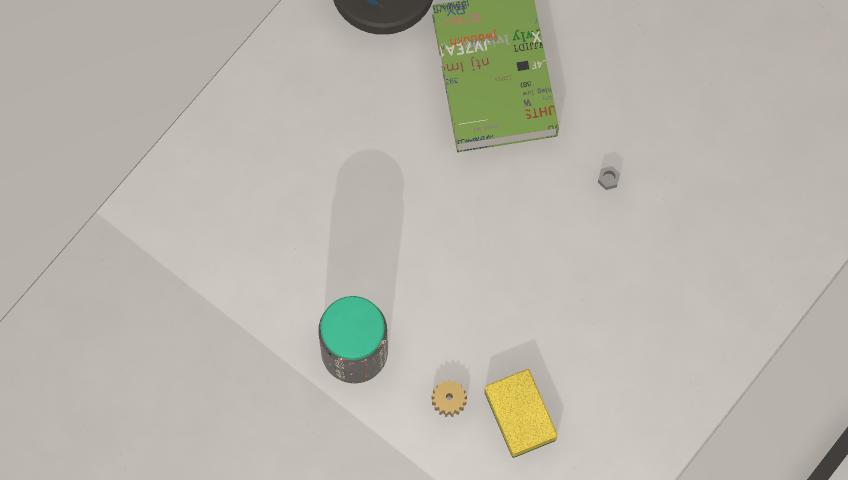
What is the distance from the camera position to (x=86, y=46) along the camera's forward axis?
4.135m

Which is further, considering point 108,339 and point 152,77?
point 152,77

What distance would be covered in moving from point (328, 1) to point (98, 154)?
75.3 cm

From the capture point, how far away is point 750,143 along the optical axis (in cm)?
341.1

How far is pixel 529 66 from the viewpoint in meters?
3.401

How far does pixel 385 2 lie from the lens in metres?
3.320

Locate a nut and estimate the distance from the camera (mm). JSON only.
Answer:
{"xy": [612, 172], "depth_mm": 3388}

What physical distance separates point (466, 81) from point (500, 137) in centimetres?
8.6

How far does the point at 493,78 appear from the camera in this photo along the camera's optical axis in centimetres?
339.6

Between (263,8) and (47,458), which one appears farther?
(263,8)

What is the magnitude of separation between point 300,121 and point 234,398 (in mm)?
379

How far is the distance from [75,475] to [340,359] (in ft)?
1.229

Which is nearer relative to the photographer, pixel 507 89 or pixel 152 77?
pixel 507 89

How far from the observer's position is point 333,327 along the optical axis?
10.507 ft

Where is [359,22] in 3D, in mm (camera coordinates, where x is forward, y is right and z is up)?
(3422, -85, 285)

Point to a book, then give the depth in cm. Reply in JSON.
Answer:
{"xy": [494, 72], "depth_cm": 339.9}

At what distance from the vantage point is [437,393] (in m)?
3.295

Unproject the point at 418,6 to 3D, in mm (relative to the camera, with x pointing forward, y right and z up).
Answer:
(3424, -7, 306)

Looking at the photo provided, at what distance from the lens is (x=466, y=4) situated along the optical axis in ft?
11.236
